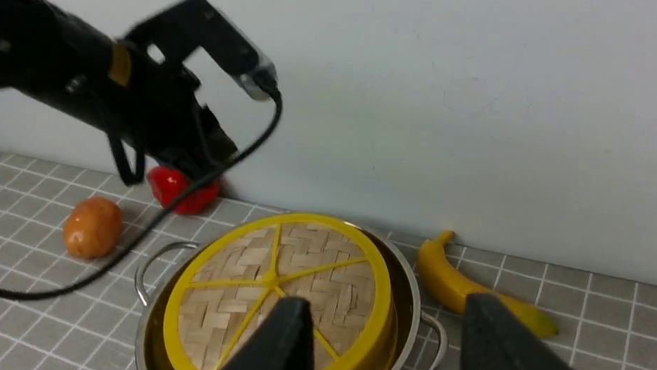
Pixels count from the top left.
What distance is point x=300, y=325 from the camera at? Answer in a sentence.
From the lens, point x=300, y=325 is about 4.3 in away.
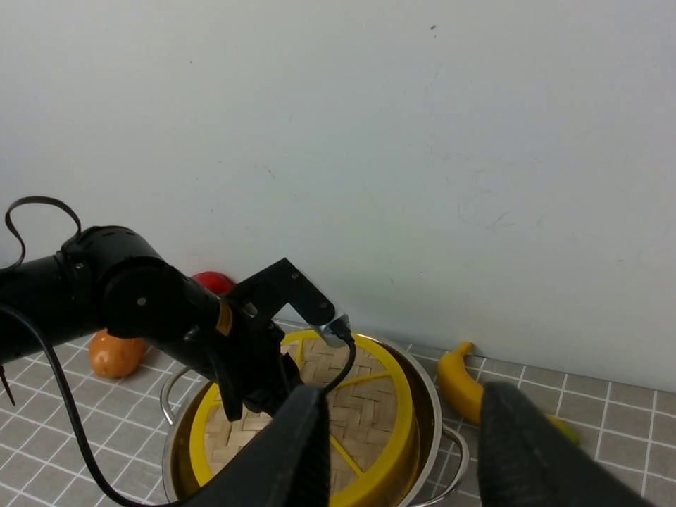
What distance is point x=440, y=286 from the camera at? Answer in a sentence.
From the lens, point x=440, y=286 is about 28.7 in away.
